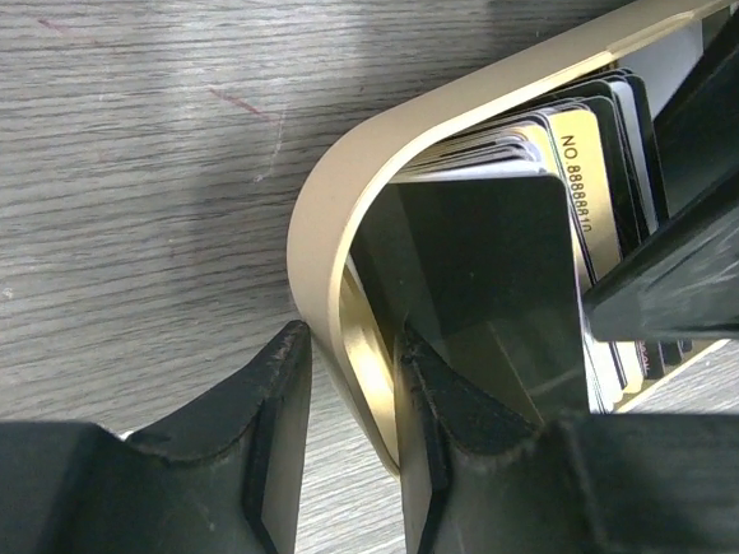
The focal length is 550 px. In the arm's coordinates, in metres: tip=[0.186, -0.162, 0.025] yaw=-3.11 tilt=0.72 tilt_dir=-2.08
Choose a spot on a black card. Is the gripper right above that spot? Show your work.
Black card: at (495, 266)
Going straight down, the gripper lands at: (350, 335)
Error right in the picture ≈ 0.022 m
Error up in the picture ≈ 0.025 m
Picture right, in the arm's axes = (cos(yaw), sin(yaw)) = (cos(-3.11), sin(-3.11)) = (-1.000, -0.032)
Picture up, in the arm's axes = (-sin(yaw), cos(yaw)) = (0.032, -1.000)
Move = error right · picture right + error up · picture up = 0.022 · (-1.000, -0.032) + 0.025 · (0.032, -1.000) = (-0.021, -0.026) m
New position = tip + move = (0.186, -0.162) + (-0.021, -0.026) = (0.165, -0.188) m
Distance to move = √((-0.021)² + (-0.026)²) = 0.033 m
Lined up (within 0.02 m)? 0.033 ≥ 0.02, so no
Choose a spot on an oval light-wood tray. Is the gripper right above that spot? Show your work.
Oval light-wood tray: at (329, 215)
Going straight down, the gripper lands at: (350, 335)
Error right in the picture ≈ -0.014 m
Error up in the picture ≈ 0.037 m
Picture right, in the arm's axes = (cos(yaw), sin(yaw)) = (cos(-3.11), sin(-3.11)) = (-1.000, -0.032)
Picture up, in the arm's axes = (-sin(yaw), cos(yaw)) = (0.032, -1.000)
Move = error right · picture right + error up · picture up = -0.014 · (-1.000, -0.032) + 0.037 · (0.032, -1.000) = (0.015, -0.037) m
New position = tip + move = (0.186, -0.162) + (0.015, -0.037) = (0.201, -0.199) m
Distance to move = √(0.015² + (-0.037)²) = 0.040 m
Lined up (within 0.02 m)? 0.040 ≥ 0.02, so no
